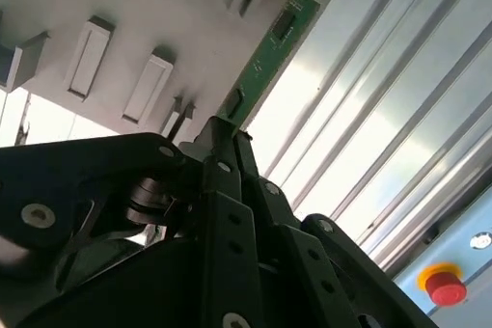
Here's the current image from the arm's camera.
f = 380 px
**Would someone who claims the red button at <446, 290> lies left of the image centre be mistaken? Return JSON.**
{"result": "yes"}

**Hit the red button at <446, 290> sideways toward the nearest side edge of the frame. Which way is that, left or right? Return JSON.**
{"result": "right"}

